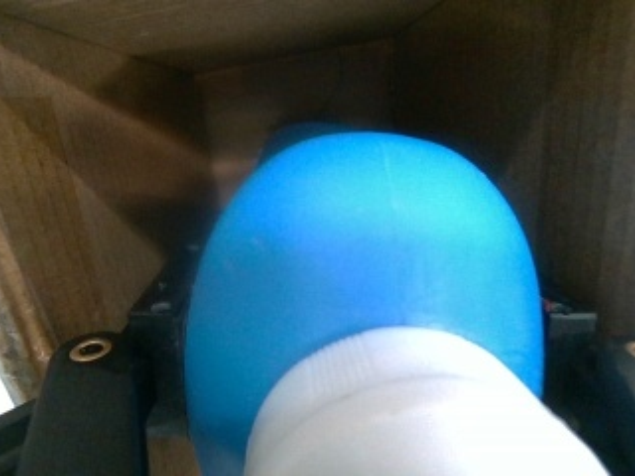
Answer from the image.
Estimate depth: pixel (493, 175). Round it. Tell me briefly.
Pixel (493, 175) sits 11 cm from the camera.
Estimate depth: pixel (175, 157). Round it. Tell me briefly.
Pixel (175, 157) sits 15 cm from the camera.
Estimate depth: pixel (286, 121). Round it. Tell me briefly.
Pixel (286, 121) sits 21 cm from the camera.
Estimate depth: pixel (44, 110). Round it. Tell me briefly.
Pixel (44, 110) sits 7 cm from the camera.
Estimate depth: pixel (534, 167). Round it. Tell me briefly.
Pixel (534, 167) sits 9 cm from the camera.
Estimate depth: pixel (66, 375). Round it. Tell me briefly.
Pixel (66, 375) sits 6 cm from the camera.
